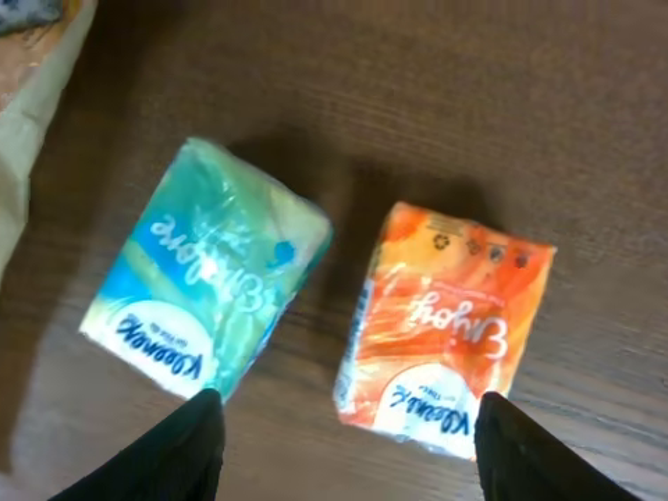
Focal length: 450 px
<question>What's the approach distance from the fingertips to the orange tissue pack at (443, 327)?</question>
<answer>~4.7 cm.</answer>
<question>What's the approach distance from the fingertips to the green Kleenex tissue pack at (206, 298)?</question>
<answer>~5.1 cm.</answer>
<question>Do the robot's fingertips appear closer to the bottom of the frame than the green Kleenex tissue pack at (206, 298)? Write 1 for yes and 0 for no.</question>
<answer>1.</answer>
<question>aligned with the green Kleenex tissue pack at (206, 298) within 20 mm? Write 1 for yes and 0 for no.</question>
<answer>0</answer>
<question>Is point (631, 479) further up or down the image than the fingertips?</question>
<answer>Down.</answer>
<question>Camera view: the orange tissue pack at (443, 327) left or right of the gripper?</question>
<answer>Right.</answer>
